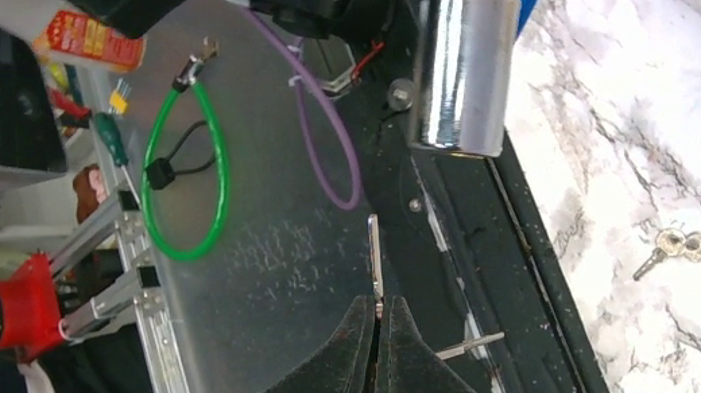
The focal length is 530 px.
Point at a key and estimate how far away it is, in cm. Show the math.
Position in the image: (669, 240)
Edge pixels: (634, 279), (681, 232)
Span in the image = √((681 − 634)² + (279 − 232)²) = 66 px
Physical span ≈ 4.5 cm
Depth = focal length × physical span / span in the image = 530 × 4.5 / 66 = 36.1 cm
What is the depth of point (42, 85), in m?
0.155
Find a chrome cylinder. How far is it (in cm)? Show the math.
Position in the image: (472, 23)
Edge pixels: (417, 63), (508, 75)
Span in the image = √((508 − 417)² + (75 − 63)²) = 92 px
Physical span ≈ 2.3 cm
Depth = focal length × physical span / span in the image = 530 × 2.3 / 92 = 13.2 cm
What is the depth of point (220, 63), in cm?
62.7
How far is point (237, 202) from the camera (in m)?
0.622
